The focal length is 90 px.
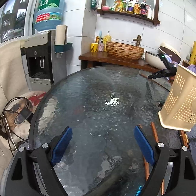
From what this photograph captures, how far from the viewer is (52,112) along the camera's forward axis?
0.21 m

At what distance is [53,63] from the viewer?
26.46 inches

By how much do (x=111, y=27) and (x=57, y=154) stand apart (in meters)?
1.27

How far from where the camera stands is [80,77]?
1.274 ft

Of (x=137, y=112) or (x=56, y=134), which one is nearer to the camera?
(x=56, y=134)

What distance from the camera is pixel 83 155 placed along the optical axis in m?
0.14

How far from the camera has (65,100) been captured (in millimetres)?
258

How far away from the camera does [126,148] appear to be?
0.504 ft

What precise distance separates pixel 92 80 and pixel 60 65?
59.2 cm

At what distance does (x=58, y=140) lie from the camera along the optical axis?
0.262 feet

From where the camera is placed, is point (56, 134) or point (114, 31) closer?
point (56, 134)

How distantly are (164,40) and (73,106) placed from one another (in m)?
1.32

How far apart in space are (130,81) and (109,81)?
0.10 meters

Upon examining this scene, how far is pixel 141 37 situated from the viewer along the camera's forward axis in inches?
34.47

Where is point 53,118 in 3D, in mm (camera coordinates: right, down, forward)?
(-110, 47, 203)

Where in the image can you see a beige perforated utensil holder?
(186,102)

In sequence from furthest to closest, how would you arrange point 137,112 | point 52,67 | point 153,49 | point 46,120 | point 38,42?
point 153,49, point 52,67, point 38,42, point 137,112, point 46,120

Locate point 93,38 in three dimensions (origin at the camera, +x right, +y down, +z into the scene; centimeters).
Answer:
(-6.4, -75.6, 99.3)
